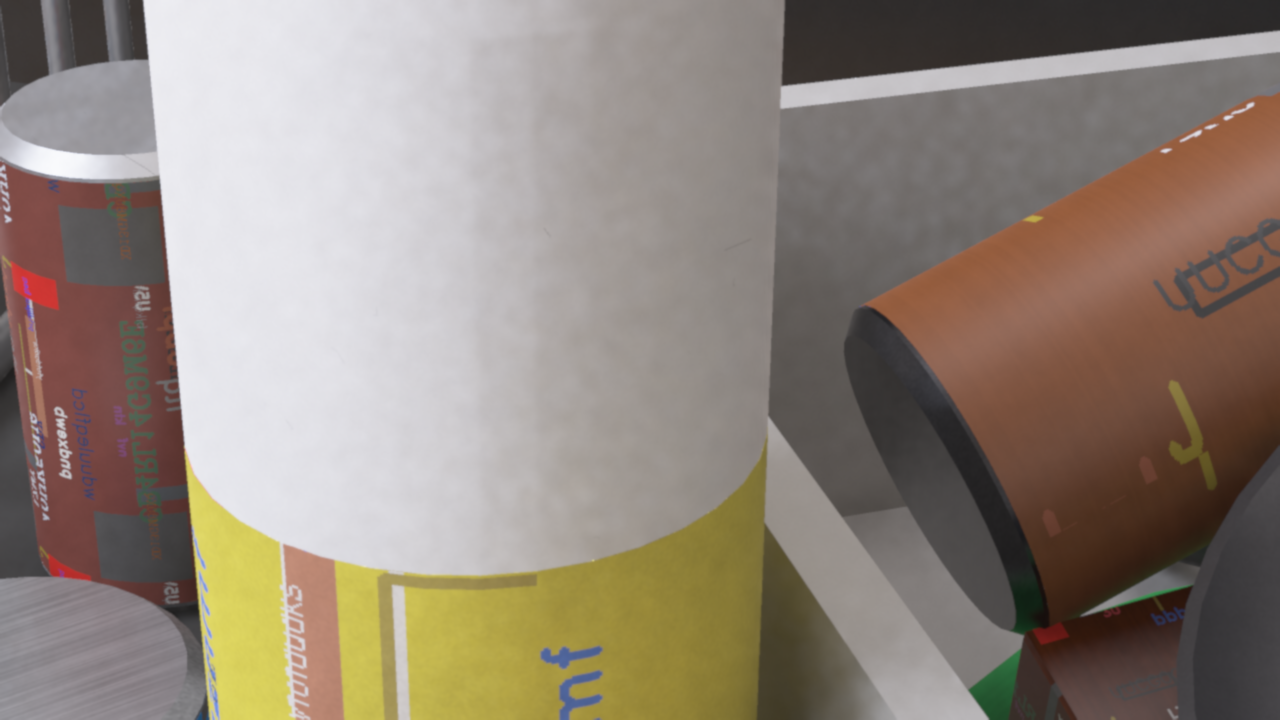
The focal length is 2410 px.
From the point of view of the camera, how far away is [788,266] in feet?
1.93

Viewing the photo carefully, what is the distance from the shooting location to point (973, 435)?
440mm

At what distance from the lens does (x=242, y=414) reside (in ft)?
1.08

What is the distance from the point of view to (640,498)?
0.33 m

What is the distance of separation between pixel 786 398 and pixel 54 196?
0.612 feet

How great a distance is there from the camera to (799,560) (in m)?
0.40

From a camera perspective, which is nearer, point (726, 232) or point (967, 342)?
point (726, 232)

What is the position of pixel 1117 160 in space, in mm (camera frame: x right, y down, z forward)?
(119, -50, 602)

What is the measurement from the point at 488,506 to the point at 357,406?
0.073ft

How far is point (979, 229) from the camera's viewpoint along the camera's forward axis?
599 mm

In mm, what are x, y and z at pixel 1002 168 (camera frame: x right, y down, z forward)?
(89, -47, 593)

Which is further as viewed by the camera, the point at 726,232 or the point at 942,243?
the point at 942,243

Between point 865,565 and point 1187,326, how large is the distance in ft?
0.30

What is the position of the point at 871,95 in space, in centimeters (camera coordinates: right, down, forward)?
(5.5, -6.3, 57.4)

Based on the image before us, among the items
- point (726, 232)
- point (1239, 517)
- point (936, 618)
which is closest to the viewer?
point (726, 232)

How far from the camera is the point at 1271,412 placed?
0.45m

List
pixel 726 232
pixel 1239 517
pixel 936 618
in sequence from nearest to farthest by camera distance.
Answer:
pixel 726 232, pixel 1239 517, pixel 936 618

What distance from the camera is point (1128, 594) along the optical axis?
23.50 inches

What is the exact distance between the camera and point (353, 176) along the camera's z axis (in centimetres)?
30.1

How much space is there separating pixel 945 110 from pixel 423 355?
29.3 centimetres

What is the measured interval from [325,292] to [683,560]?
0.07 metres

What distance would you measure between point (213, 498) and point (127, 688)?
0.17 meters

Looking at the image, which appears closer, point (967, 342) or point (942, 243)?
point (967, 342)
